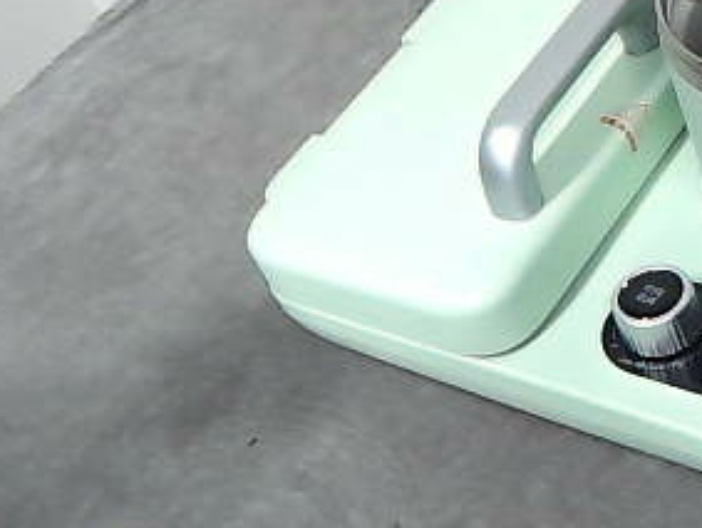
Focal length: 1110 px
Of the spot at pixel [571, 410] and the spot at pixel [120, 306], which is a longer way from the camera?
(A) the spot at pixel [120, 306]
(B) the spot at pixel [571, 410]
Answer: A
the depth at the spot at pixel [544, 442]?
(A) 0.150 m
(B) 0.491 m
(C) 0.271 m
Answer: B
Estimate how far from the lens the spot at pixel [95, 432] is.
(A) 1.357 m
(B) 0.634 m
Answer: B
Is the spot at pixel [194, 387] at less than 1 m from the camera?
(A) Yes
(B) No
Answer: A
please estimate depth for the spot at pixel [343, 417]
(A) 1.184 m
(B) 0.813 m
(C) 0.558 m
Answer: C
